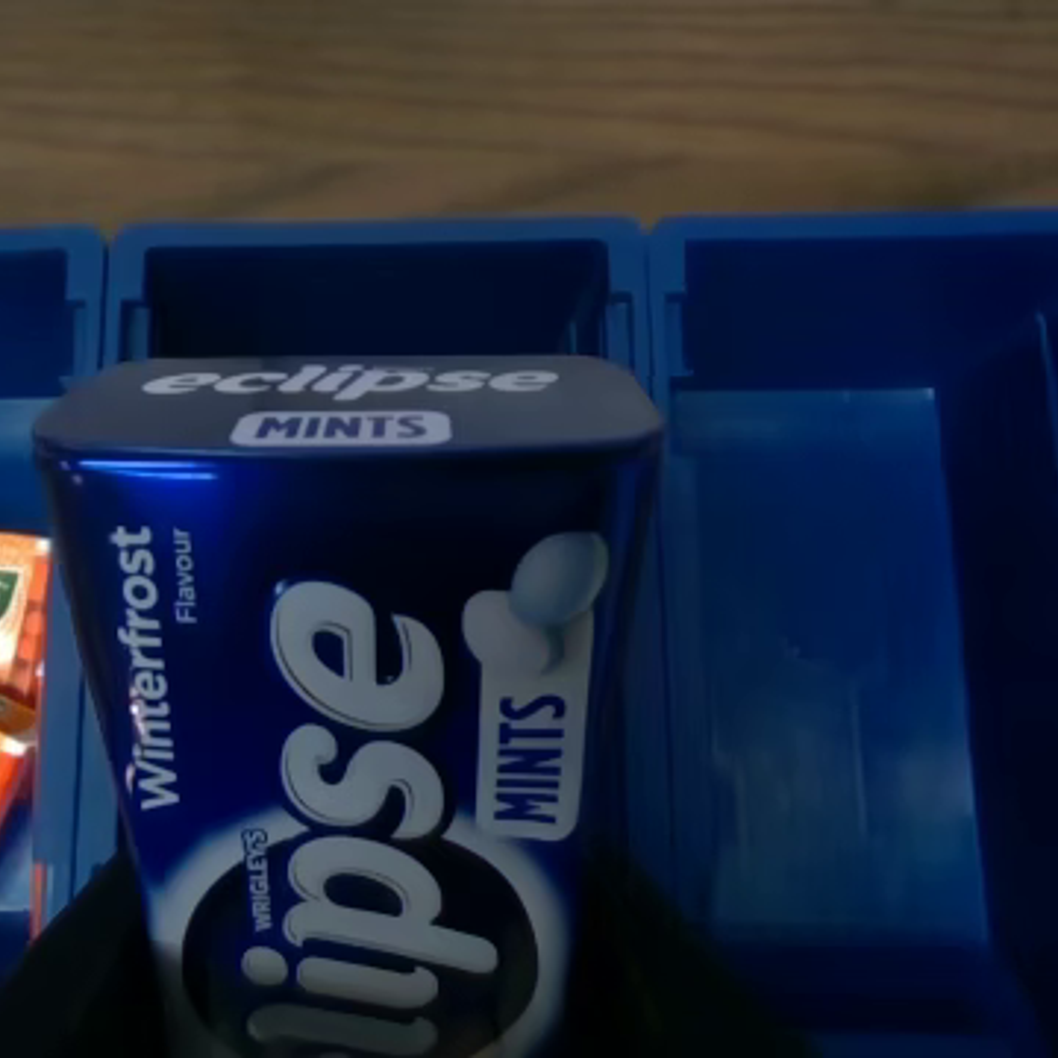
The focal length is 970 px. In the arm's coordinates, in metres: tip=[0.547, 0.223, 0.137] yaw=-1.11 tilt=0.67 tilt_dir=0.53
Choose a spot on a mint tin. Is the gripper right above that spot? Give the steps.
Mint tin: pixel (357, 739)
Going straight down, the gripper lands at: (397, 833)
Gap right in the picture ≈ -0.001 m
Gap up in the picture ≈ 0.011 m
Picture right, in the arm's axes = (cos(yaw), sin(yaw)) = (cos(-1.11), sin(-1.11)) = (0.445, -0.896)
Picture up, in the arm's axes = (-sin(yaw), cos(yaw)) = (0.896, 0.445)
Move = gap right × picture right + gap up × picture up = -0.001 × (0.445, -0.896) + 0.011 × (0.896, 0.445) = (0.009, 0.006) m
Goal = tip + move = (0.547, 0.223) + (0.009, 0.006) = (0.556, 0.229) m
Length of the move = √(0.009² + 0.006²) = 0.011 m
Lined up (within 0.02 m)? 0.011 < 0.02, so yes
